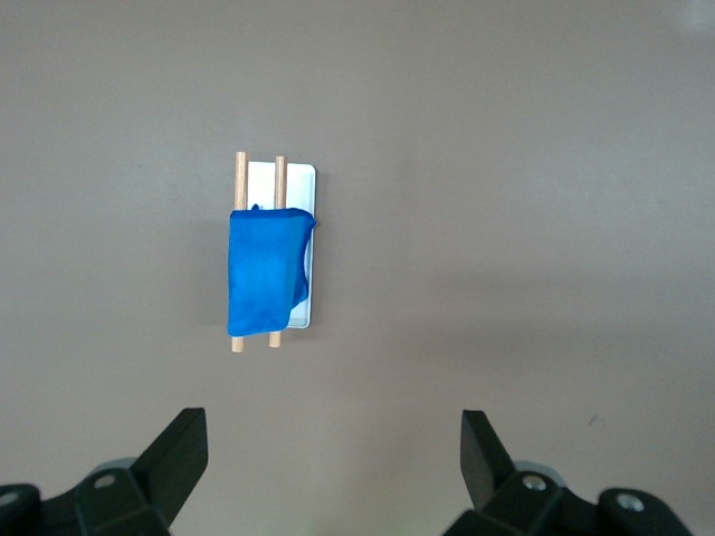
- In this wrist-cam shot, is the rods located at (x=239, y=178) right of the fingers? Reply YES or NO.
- NO.
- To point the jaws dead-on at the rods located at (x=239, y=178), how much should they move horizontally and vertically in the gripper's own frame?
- Left by 132 mm, up by 142 mm.
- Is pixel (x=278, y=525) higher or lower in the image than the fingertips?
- Lower.
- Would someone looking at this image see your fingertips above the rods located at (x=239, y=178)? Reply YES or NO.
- NO.
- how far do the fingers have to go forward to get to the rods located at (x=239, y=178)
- 352 mm.
